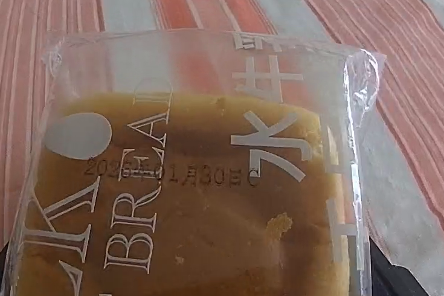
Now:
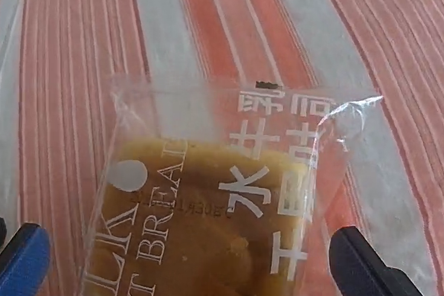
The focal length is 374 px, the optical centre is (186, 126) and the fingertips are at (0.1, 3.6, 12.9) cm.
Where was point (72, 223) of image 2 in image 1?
out of view
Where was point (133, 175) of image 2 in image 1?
[89, 134]
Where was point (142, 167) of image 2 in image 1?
[102, 121]
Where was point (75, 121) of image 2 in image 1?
[12, 121]
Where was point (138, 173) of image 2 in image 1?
[96, 130]
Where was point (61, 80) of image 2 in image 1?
[2, 75]
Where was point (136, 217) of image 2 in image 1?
[98, 199]
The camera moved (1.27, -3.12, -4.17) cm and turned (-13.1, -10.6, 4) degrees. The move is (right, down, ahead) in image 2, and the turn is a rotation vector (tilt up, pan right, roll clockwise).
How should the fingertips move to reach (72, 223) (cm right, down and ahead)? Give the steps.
Match in image 1: out of view, so can't triangulate
Estimated depth ≈ 17.4 cm
Right of the camera ≈ -5.6 cm
Down from the camera ≈ 4.8 cm
Offset = (right, down, depth) − fingertips = (-5.6, 4.8, 17.4) − (0.1, 3.6, 12.9) = (-5.7, 1.2, 4.5) cm
Between the fingers? no
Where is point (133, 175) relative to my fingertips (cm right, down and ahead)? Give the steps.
Match in image 1: (89, 134)
Lens distortion: small
Without the rotation = (89, 134) rotated by (13.1, 10.6, -4) degrees = (157, 53)
Parallax in y = 53 − 175 = -122 px
Pixels from centre = 53 − 126 = -73 px
Depth = (focal length × move down − pixels from centre × move ahead) / parallax = (374 × (-3.12) − (-73) × (-4.17)) / (-122) = (-1166.88 − 304.41) / (-122) = -1471.29 / (-122) = 12.1 cm
Right of the camera = (x − centre x) × depth / focal length = (133 − 186) × 12.1 / 374 = -1.7 cm
Down from the camera = (y − centre y) × depth / focal length = (175 − 126) × 12.1 / 374 = 1.6 cm
Offset = (right, down, depth) − fingertips = (-1.7, 1.6, 12.1) − (0.1, 3.6, 12.9) = (-1.8, -2.0, -0.8) cm
Between the fingers? no
